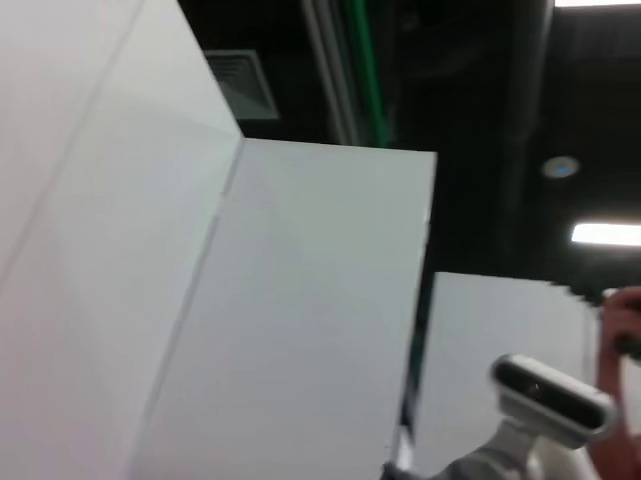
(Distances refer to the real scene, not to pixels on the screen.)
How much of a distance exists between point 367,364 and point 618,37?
7.416ft

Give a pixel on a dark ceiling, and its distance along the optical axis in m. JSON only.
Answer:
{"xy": [481, 81], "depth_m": 2.927}

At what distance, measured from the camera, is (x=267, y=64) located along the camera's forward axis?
293.0 centimetres

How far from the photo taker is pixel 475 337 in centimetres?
142.7

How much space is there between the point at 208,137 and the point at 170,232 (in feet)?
0.679

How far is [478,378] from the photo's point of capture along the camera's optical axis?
4.487 feet

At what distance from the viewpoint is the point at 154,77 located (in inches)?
36.68

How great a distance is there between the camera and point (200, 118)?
1073 millimetres

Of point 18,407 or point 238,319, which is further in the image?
point 238,319

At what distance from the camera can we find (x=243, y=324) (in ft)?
3.496

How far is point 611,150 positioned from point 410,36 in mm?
1182

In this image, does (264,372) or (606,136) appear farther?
(606,136)

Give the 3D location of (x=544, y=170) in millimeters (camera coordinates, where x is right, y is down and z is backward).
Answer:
(1217, -382, -3244)

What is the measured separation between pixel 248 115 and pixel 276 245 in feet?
7.034

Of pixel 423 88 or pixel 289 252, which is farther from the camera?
pixel 423 88

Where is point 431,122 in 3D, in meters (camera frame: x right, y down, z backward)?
(0.607, -0.623, -3.162)

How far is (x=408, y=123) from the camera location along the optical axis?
3198 millimetres

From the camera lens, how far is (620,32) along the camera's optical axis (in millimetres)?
2574
